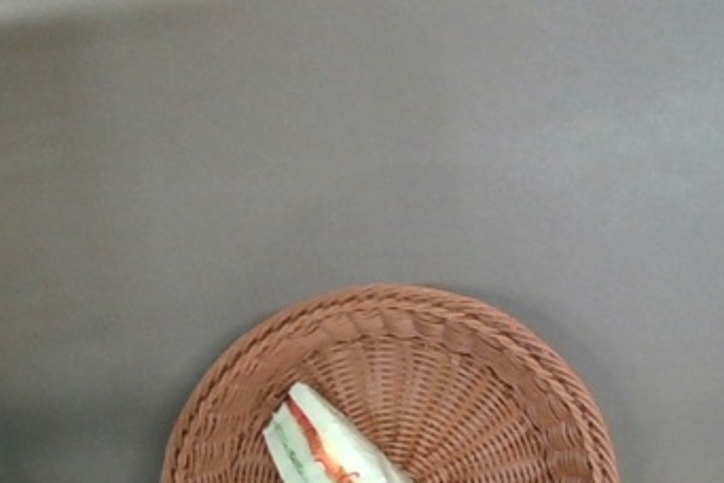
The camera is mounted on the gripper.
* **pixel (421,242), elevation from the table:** 0.0cm
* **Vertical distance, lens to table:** 55.9cm
